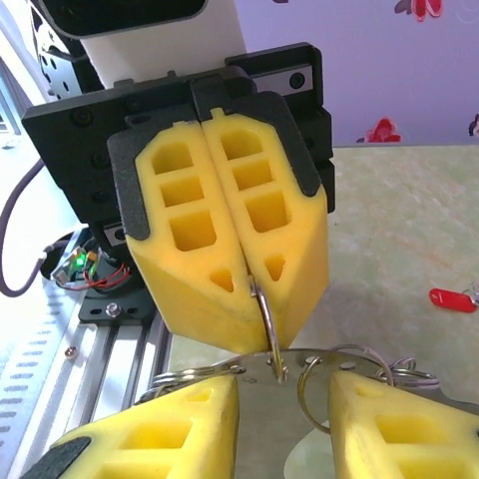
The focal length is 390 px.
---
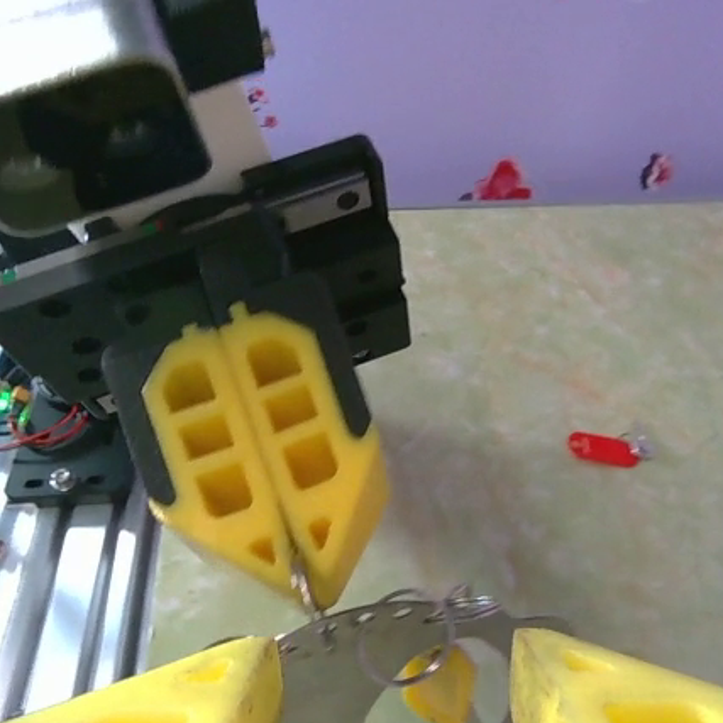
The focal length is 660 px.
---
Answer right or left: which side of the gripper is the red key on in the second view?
right
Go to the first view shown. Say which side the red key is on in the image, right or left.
right
